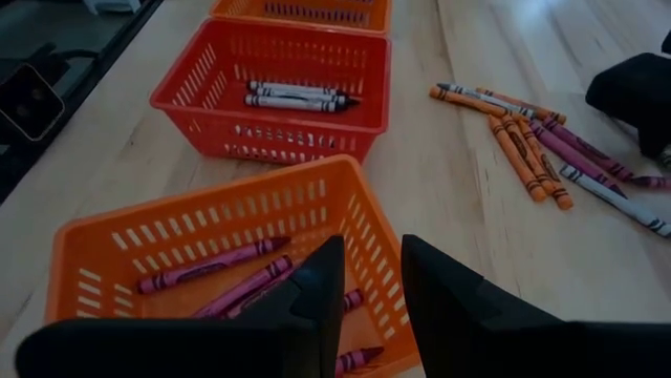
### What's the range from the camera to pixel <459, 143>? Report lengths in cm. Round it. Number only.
29

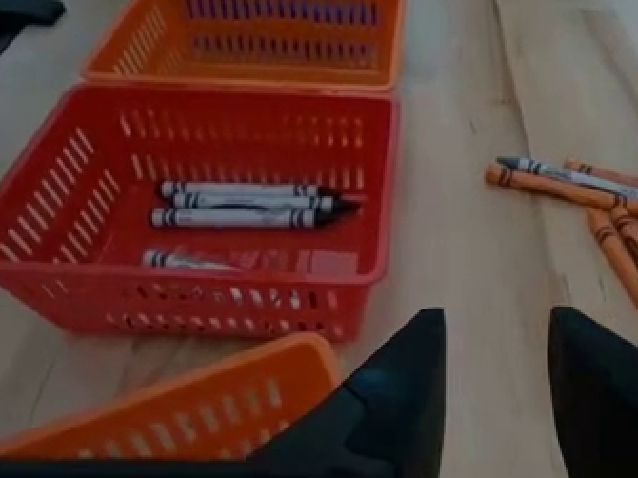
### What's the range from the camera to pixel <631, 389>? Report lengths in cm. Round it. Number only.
7

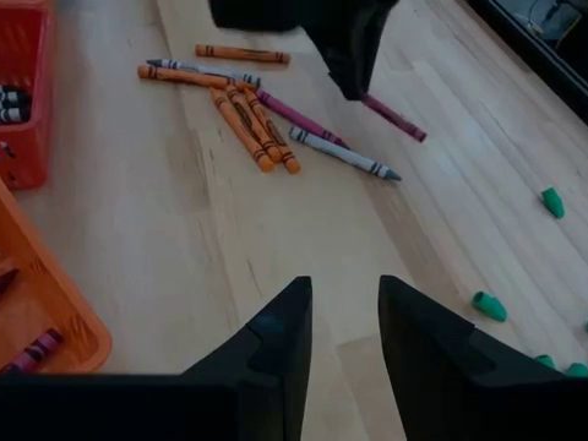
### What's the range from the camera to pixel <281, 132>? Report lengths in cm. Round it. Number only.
31

